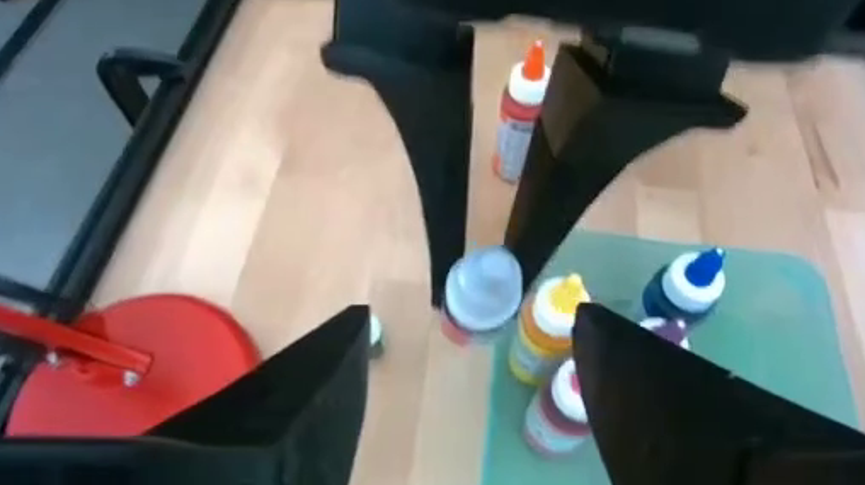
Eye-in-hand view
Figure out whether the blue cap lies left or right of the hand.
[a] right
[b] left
[a]
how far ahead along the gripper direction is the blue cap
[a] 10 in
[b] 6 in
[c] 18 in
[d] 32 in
[b]
